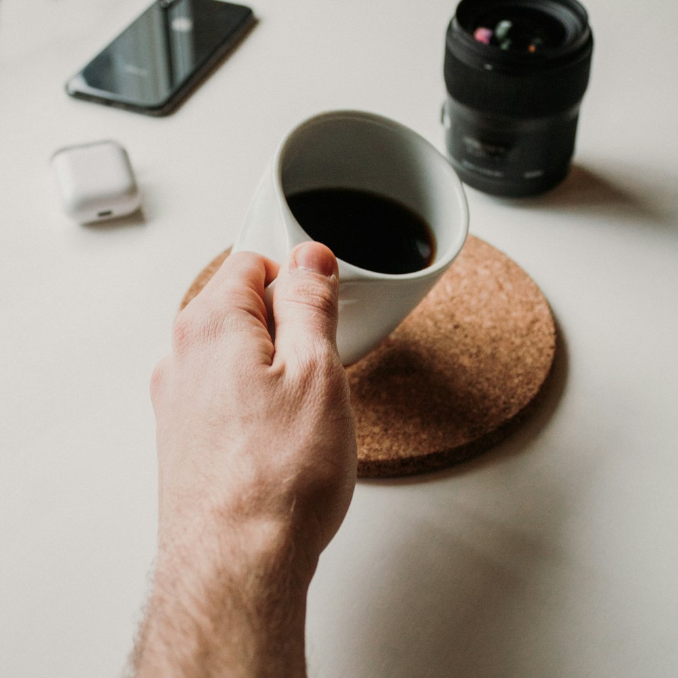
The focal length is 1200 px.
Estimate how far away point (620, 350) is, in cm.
58.9
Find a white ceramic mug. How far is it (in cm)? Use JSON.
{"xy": [367, 171], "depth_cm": 55.5}
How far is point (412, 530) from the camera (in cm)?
52.3
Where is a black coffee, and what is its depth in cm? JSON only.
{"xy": [365, 229], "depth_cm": 55.0}
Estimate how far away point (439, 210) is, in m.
0.538
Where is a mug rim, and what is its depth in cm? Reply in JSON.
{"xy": [411, 136], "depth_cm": 54.0}
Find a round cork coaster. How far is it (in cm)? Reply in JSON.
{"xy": [449, 366], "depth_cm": 56.8}
